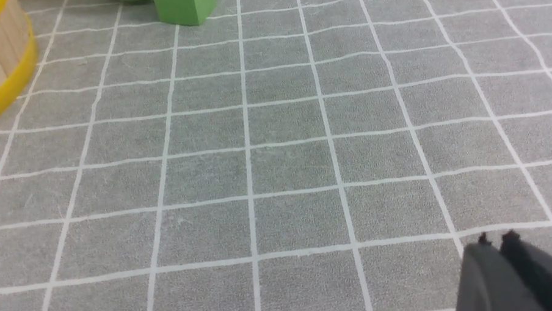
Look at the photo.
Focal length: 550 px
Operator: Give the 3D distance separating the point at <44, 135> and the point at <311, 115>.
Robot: In the real scene, the point at <44, 135> and the point at <311, 115> are separated by 17.1 cm, point to point.
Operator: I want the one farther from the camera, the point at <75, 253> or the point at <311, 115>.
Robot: Given the point at <75, 253> and the point at <311, 115>, the farther one from the lens is the point at <311, 115>.
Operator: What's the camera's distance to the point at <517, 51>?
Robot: The point at <517, 51> has a depth from the camera of 37.0 cm.
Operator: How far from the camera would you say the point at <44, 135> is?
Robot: The point at <44, 135> lies at roughly 35.4 cm from the camera.
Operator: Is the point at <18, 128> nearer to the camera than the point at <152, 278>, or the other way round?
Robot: Looking at the point at <152, 278> and the point at <18, 128>, the camera sits closer to the point at <152, 278>.
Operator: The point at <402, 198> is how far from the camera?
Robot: The distance between the lens and the point at <402, 198> is 28.9 cm.
